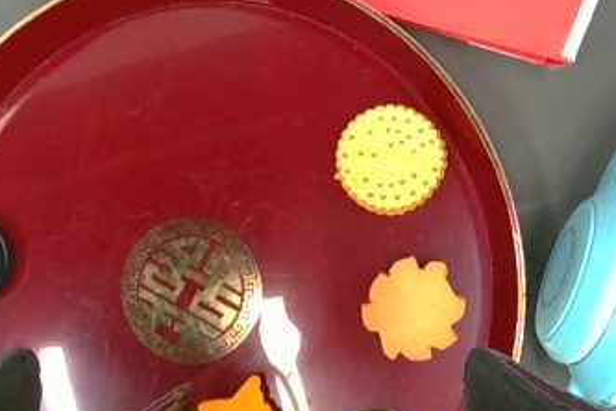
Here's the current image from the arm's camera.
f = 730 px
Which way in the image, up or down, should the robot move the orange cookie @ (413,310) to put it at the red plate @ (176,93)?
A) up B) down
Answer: A) up
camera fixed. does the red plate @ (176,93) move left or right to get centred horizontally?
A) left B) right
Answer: B) right
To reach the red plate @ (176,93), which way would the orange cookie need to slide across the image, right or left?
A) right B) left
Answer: B) left
